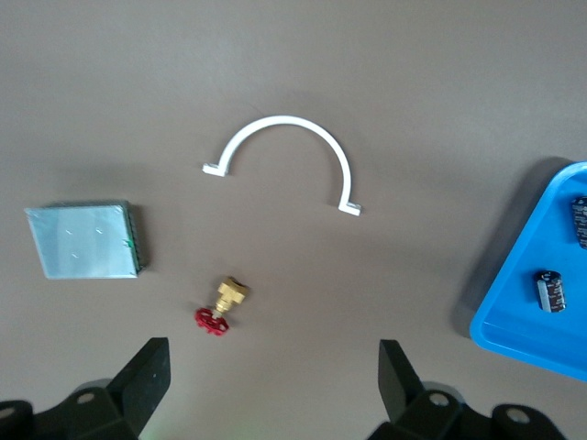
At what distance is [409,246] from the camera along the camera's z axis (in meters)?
0.468

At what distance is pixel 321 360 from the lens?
0.533 meters

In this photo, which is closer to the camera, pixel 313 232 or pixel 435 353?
pixel 313 232

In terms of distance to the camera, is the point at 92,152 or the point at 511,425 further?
the point at 92,152

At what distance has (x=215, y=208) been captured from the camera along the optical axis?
0.471m

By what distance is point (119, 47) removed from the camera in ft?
1.374

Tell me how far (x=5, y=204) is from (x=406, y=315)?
0.582 m

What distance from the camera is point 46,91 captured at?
17.32 inches

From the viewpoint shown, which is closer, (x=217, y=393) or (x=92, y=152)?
(x=92, y=152)

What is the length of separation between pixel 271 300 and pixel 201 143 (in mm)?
235

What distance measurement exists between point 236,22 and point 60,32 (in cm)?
21.2

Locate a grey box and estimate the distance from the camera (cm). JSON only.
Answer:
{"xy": [83, 240], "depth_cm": 45.5}

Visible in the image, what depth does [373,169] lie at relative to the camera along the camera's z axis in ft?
1.446

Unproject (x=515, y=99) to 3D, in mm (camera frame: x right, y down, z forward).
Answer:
(252, -144, 406)

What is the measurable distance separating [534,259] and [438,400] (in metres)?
0.447

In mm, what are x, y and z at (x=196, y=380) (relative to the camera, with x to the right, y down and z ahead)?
(-159, 250, 562)

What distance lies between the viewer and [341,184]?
45.0 centimetres

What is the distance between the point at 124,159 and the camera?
0.459 m
